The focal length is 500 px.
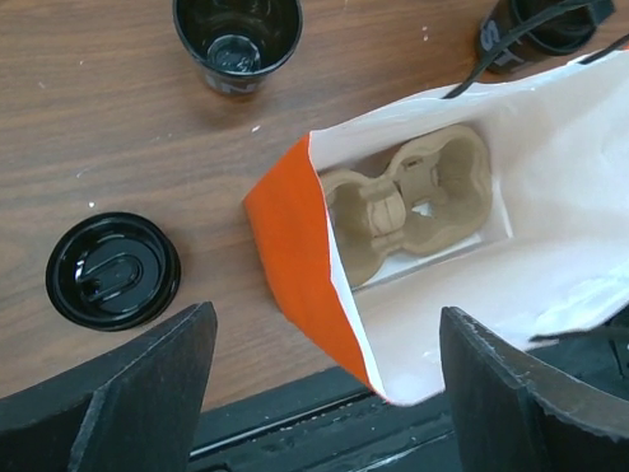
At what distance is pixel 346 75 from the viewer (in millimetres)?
467

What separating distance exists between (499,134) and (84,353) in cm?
38.9

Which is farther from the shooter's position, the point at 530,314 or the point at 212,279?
the point at 212,279

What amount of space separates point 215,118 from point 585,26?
12.42 inches

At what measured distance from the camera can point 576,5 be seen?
12.88 inches

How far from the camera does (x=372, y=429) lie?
18.12 inches

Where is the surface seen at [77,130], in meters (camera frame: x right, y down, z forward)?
(-0.194, -0.087, 0.420)

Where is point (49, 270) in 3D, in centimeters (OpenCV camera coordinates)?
(-19.2, 2.5, 37.3)

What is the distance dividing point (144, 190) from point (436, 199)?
265 millimetres

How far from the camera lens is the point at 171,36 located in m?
0.44

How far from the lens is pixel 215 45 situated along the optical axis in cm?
43.2

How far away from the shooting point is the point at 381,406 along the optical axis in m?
0.46

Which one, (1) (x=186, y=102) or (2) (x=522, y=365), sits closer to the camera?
(2) (x=522, y=365)

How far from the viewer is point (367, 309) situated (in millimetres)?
347

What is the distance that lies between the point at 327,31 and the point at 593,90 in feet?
0.85

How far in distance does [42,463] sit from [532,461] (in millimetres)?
69

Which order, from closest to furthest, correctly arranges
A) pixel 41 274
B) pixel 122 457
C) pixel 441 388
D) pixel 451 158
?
pixel 122 457 → pixel 441 388 → pixel 41 274 → pixel 451 158

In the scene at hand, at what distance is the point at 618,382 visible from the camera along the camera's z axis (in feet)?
1.68

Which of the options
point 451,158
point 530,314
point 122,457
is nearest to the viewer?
point 122,457

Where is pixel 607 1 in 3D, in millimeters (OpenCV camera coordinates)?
(201, -161, 322)

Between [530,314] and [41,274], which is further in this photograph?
[41,274]

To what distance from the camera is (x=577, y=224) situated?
0.34 m

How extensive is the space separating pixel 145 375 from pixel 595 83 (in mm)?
294
